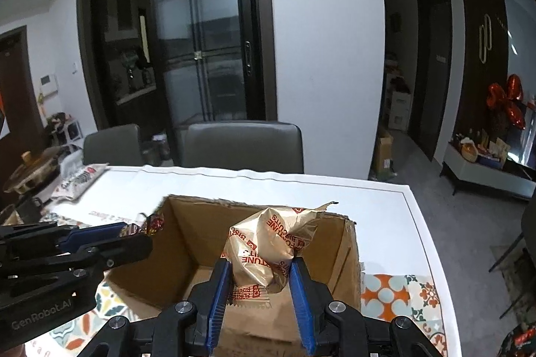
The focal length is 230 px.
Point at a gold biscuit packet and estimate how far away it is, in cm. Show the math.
Location: (261, 247)
Opposite edges: (237, 223), (292, 258)
Size in pixels = √((292 - 237)² + (258 - 223)²) = 65 px
Actual size ≈ 3.2 cm
Distance from the camera = focal length · actual size / size in pixels = 230 · 3.2 / 65 = 11.3 cm
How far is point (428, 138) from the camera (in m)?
2.16
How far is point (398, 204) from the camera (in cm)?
47.0
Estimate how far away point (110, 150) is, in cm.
78.6
